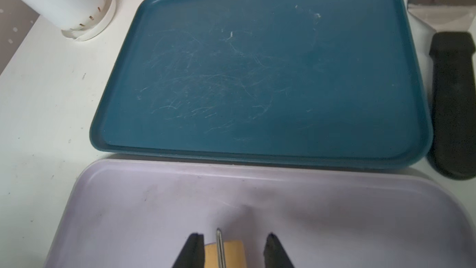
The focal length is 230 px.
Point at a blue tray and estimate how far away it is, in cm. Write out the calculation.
Location: (265, 67)
Endpoints: (98, 108), (415, 54)
Size in the image = sqrt((415 - 98)**2 + (108 - 54)**2) = 322 px
Actual size ~ 38.6 cm
Depth = focal length * actual size / size in the image = 230 * 38.6 / 322 = 27.6 cm
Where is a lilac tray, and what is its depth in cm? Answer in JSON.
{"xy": [375, 234], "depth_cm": 18.4}
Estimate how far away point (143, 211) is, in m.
0.25
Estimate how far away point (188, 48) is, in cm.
33.1
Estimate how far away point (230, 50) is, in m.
0.31
